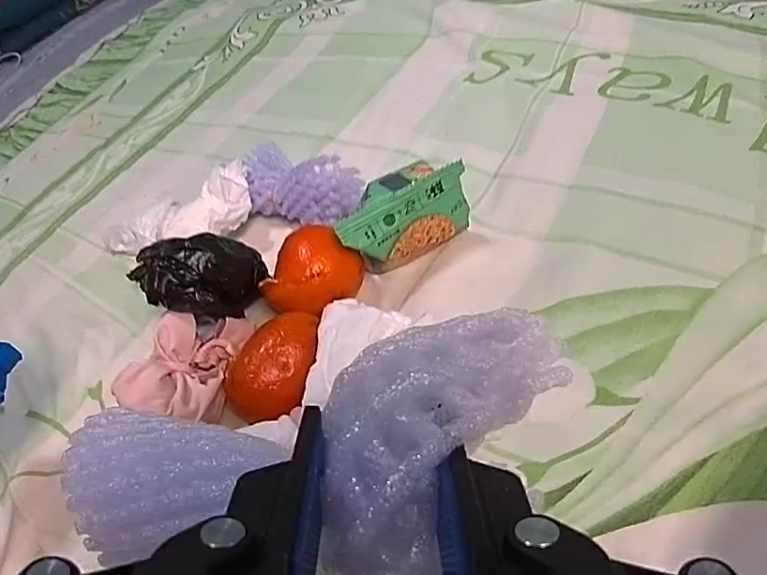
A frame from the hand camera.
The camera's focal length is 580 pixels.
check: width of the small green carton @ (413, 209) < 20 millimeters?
no
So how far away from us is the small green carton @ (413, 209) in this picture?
306 millimeters
